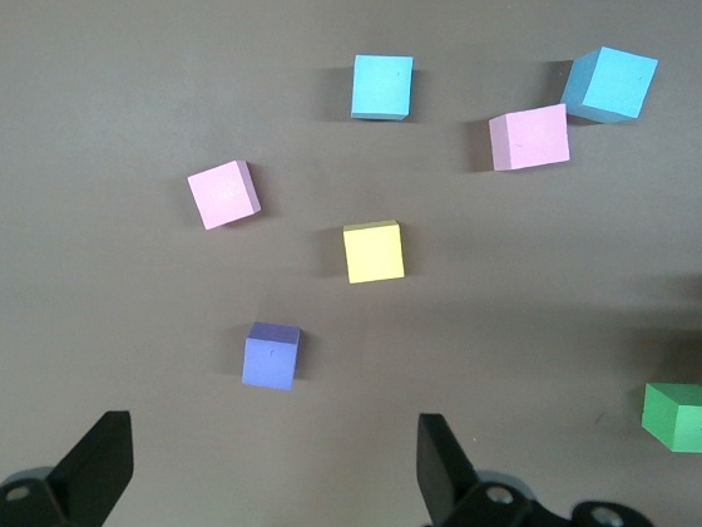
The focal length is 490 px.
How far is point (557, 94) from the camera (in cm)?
56.1
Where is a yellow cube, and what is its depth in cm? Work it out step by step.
Position in the image: (374, 257)
Endpoints: (370, 224), (377, 278)
Size in the image = sqrt((377 - 370)^2 + (278 - 224)^2) = 54 px
True size ≈ 6.3 cm
Depth = focal length * true size / size in the image = 490 * 6.3 / 54 = 57.2 cm
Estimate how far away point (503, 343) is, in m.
0.618
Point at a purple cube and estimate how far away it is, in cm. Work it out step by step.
Position in the image: (271, 345)
Endpoints: (266, 387), (275, 323)
Size in the image = sqrt((275 - 266)^2 + (387 - 323)^2) = 65 px
True size ≈ 8.1 cm
Depth = focal length * true size / size in the image = 490 * 8.1 / 65 = 61.1 cm
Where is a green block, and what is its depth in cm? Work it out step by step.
Position in the image: (672, 405)
Endpoints: (671, 384), (671, 451)
Size in the image = 451 - 384 = 67 px
True size ≈ 7.9 cm
Depth = focal length * true size / size in the image = 490 * 7.9 / 67 = 57.8 cm
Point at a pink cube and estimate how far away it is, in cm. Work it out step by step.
Position in the image: (223, 192)
Endpoints: (216, 168), (233, 220)
Size in the image = sqrt((233 - 216)^2 + (220 - 168)^2) = 55 px
True size ≈ 6.2 cm
Depth = focal length * true size / size in the image = 490 * 6.2 / 55 = 55.2 cm
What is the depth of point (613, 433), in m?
0.630
